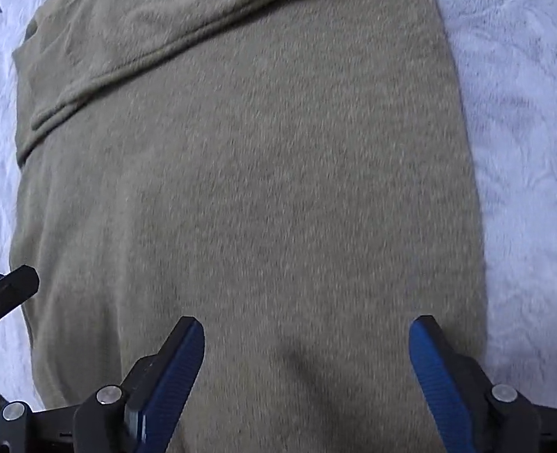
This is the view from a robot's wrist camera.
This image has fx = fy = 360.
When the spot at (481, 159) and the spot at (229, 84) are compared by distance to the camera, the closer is the spot at (481, 159).
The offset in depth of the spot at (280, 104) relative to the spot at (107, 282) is -0.058 m.
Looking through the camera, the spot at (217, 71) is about 0.193 m away.
